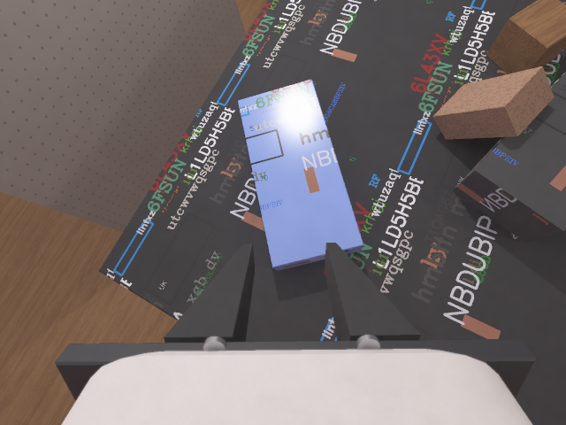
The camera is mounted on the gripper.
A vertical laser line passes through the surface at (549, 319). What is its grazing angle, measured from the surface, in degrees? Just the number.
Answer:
90
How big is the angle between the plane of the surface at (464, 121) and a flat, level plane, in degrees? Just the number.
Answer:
90
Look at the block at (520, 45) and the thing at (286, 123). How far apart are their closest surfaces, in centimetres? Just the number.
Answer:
19.1
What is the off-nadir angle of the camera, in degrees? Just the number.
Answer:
19
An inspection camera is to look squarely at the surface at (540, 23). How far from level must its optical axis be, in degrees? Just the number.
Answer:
90
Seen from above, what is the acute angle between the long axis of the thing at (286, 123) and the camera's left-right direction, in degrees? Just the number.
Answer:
77
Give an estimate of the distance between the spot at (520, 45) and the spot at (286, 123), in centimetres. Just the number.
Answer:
23.8
